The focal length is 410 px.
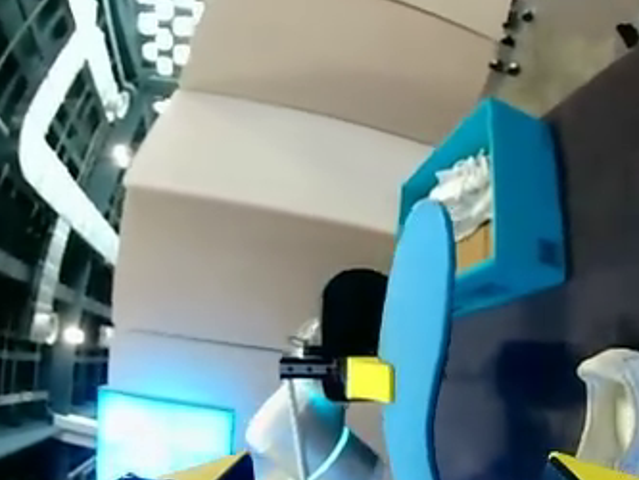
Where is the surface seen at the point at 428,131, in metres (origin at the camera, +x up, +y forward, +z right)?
(0.693, 2.406, 0.650)

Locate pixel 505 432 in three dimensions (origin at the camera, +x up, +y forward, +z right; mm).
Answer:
(-314, 559, 301)

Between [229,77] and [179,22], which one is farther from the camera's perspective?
[179,22]

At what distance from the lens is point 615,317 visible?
1.342 feet

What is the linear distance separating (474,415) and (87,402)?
761.8 cm

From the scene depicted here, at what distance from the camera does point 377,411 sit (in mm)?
2006

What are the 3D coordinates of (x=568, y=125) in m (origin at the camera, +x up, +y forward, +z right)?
(0.215, 0.579, 0.408)

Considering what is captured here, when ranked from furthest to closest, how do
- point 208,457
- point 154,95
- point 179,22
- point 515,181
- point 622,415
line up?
point 154,95
point 179,22
point 208,457
point 515,181
point 622,415

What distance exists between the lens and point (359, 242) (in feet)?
6.27

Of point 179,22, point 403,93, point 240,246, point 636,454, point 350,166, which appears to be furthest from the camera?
point 179,22

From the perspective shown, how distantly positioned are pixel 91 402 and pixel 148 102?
17.119 ft

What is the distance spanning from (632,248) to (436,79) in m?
2.14

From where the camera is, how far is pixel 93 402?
622.0cm

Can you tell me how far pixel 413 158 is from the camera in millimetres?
2313

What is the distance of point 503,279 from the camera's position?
546 mm

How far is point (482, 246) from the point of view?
2.519ft

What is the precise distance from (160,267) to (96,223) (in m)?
4.74

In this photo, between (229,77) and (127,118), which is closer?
(229,77)

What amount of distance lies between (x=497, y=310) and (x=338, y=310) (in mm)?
461

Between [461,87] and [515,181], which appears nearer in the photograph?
[515,181]

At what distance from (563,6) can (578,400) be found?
151.6cm

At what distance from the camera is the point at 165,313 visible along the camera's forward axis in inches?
73.95

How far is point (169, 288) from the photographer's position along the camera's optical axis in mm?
1864
